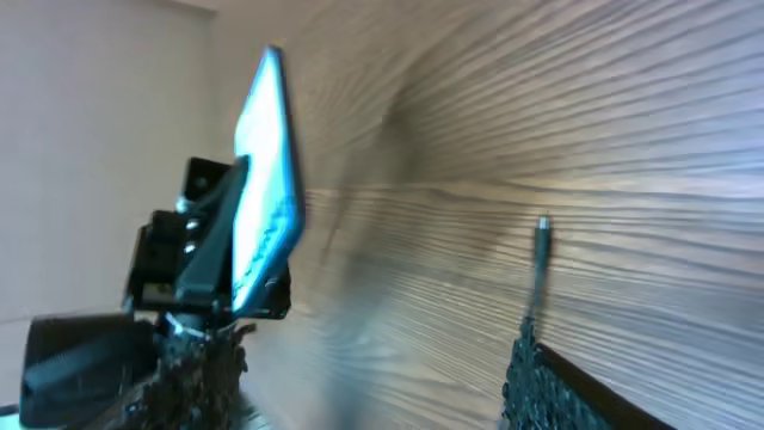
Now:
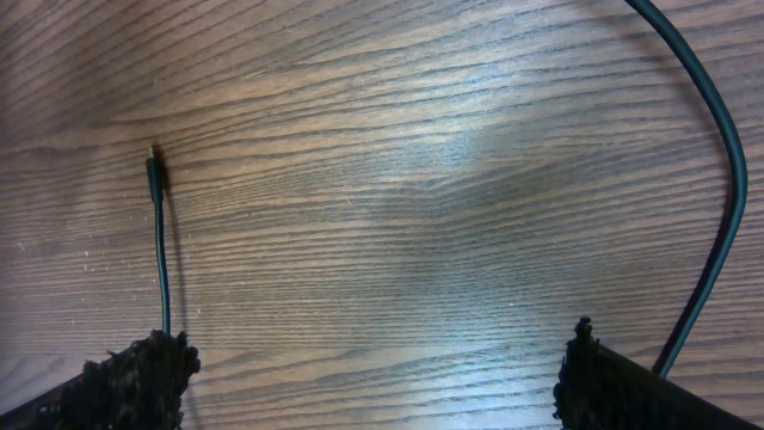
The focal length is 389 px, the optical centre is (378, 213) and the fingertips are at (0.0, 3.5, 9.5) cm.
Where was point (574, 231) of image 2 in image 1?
out of view
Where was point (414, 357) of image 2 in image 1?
out of view
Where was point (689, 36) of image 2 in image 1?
out of view
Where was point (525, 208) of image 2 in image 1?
out of view
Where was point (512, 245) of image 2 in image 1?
out of view
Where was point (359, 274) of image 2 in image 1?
out of view
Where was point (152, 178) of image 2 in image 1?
[538, 245]
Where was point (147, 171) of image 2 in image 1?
[531, 237]
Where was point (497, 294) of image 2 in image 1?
out of view
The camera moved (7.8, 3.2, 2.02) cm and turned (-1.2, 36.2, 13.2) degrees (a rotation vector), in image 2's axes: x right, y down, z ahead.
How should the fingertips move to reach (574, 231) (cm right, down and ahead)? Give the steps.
Same point in image 1: out of view, so can't triangulate
Depth ≈ 18.1 cm
Right of the camera = (x − centre x) × depth / focal length = (574 − 378) × 18.1 / 389 = 9.1 cm
Down from the camera = (y − centre y) × depth / focal length = (231 − 213) × 18.1 / 389 = 0.8 cm
Offset = (right, down, depth) − fingertips = (9.1, 0.8, 18.1) − (0.0, 3.5, 9.5) = (9.1, -2.7, 8.6) cm
Between the fingers? no
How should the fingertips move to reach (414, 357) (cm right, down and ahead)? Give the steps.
Same point in image 1: out of view, so can't triangulate
Depth ≈ 21.8 cm
Right of the camera = (x − centre x) × depth / focal length = (414 − 378) × 21.8 / 389 = 2.0 cm
Down from the camera = (y − centre y) × depth / focal length = (357 − 213) × 21.8 / 389 = 8.1 cm
Offset = (right, down, depth) − fingertips = (2.0, 8.1, 21.8) − (0.0, 3.5, 9.5) = (2.0, 4.6, 12.3) cm
Between the fingers? no
